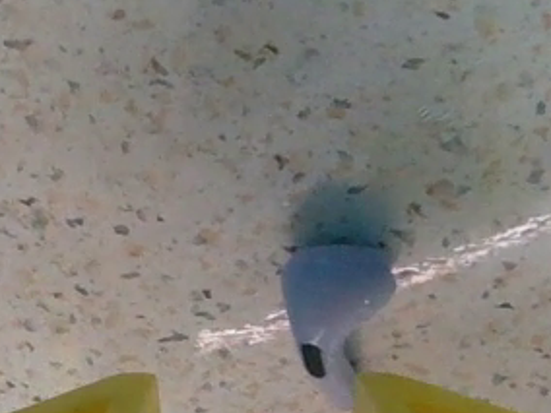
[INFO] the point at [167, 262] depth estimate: 12.4 cm
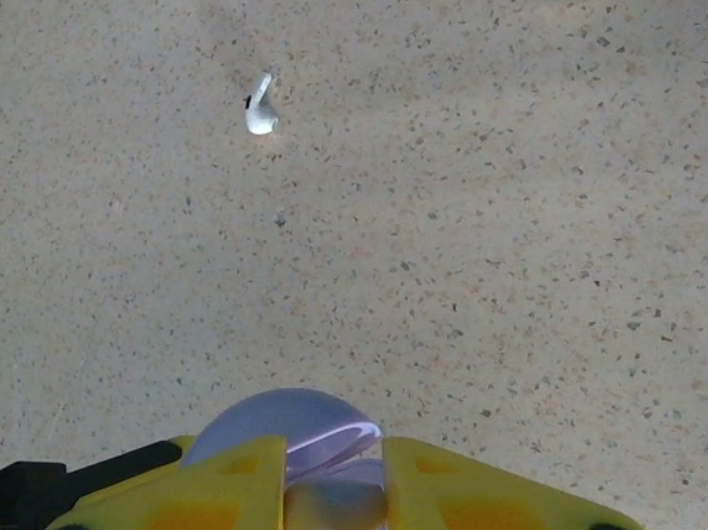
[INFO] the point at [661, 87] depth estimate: 22.3 cm
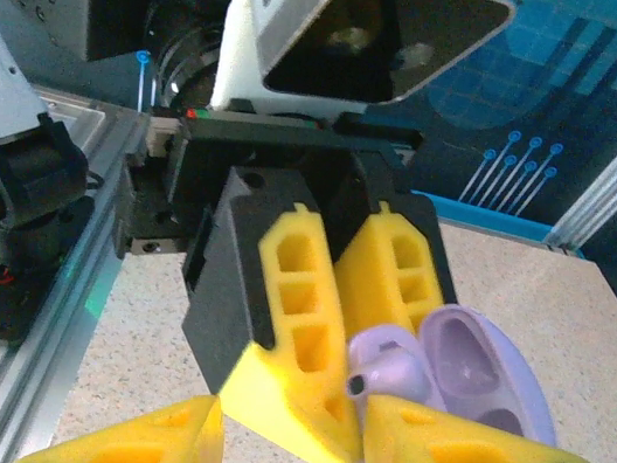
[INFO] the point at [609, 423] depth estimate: 52.2 cm
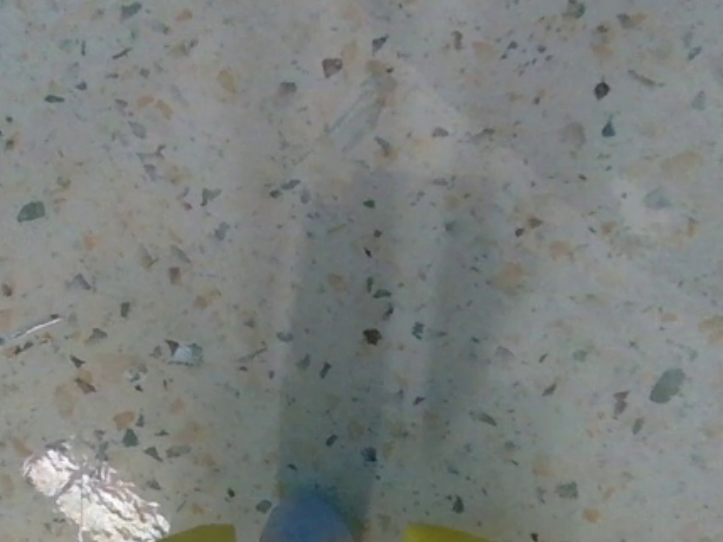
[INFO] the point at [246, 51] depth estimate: 9.4 cm
